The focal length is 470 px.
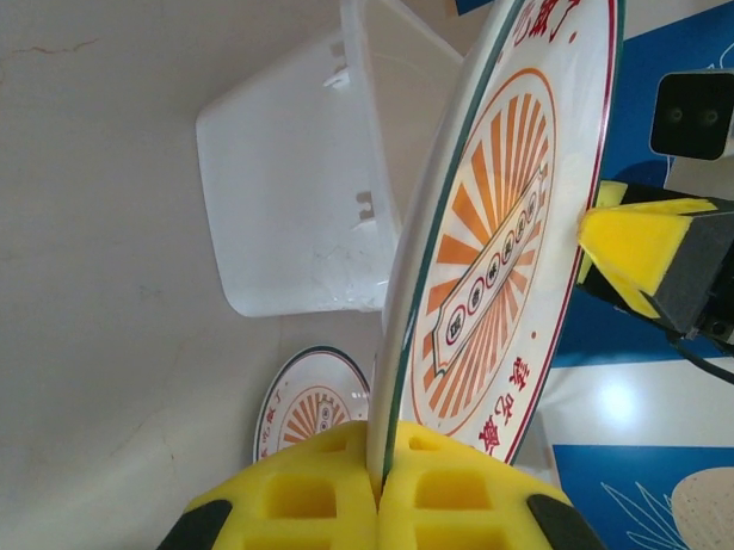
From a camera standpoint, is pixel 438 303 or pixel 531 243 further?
pixel 531 243

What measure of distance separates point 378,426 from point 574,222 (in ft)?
0.52

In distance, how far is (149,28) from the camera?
0.36 metres

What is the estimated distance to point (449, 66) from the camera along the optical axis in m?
0.41

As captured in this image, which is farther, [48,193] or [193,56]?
[193,56]

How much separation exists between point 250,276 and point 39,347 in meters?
0.14

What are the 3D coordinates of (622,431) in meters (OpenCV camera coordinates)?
(0.365, 0.223, 0.662)

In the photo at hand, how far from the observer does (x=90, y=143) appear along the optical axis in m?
0.31

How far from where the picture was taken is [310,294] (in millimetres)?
334

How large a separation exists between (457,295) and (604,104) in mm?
107

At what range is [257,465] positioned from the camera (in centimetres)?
7.3

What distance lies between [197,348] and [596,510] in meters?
0.66

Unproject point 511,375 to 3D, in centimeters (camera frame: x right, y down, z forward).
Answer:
(5.7, 4.0, 18.6)

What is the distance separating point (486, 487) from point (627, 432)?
2.351 ft

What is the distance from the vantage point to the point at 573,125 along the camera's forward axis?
0.16m

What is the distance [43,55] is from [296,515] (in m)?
0.34

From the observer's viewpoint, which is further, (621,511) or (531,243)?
(621,511)

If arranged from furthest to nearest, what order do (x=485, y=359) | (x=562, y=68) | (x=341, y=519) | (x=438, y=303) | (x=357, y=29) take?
(x=357, y=29) → (x=485, y=359) → (x=562, y=68) → (x=438, y=303) → (x=341, y=519)

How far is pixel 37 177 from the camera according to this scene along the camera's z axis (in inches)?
10.96

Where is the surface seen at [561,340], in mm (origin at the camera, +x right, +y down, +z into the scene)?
(288, 97, 689)

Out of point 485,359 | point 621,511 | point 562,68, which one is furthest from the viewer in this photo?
point 621,511

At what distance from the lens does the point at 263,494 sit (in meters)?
0.07

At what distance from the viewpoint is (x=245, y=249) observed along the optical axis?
363 mm
